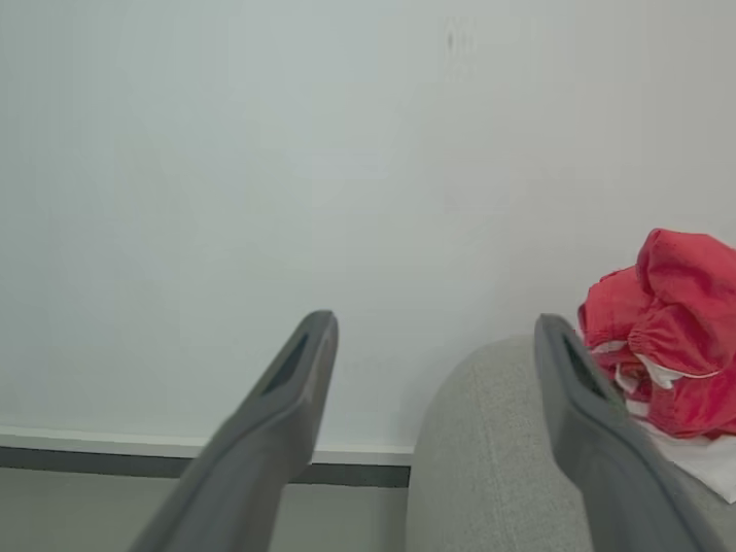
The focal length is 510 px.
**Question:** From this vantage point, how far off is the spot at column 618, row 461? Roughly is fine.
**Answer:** about 7 cm

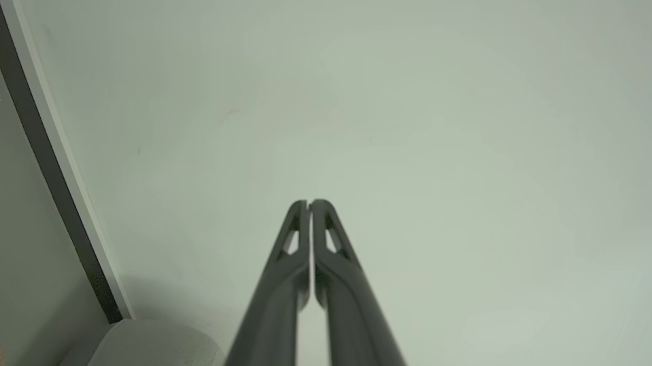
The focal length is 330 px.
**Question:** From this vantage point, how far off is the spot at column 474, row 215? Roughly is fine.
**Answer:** about 68 cm

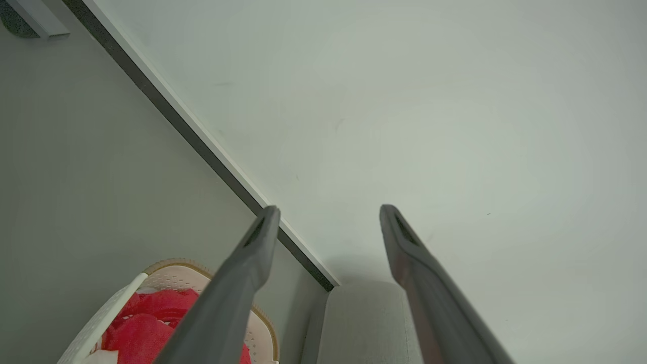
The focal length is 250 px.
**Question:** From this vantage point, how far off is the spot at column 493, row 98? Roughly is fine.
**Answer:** about 49 cm

